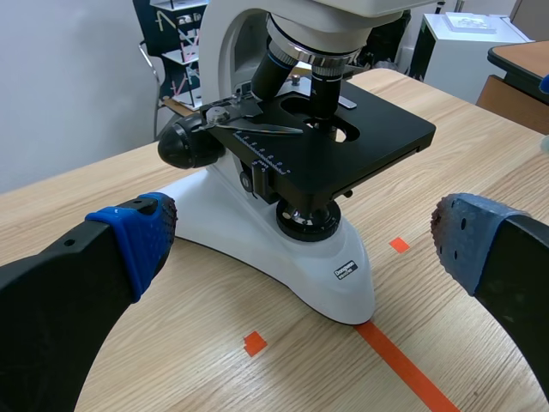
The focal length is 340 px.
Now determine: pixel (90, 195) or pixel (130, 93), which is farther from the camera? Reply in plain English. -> That would be pixel (130, 93).
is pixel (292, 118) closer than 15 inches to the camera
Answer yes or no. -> yes
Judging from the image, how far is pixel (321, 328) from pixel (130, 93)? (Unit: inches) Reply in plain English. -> Roughly 53.2 inches.
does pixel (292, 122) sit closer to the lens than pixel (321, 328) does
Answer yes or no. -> yes
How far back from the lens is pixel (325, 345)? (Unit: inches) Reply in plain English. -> Roughly 12.9 inches.
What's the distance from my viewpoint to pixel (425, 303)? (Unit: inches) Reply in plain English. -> I'd say 14.3 inches.
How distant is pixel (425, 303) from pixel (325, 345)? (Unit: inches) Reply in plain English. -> Estimated: 4.9 inches.
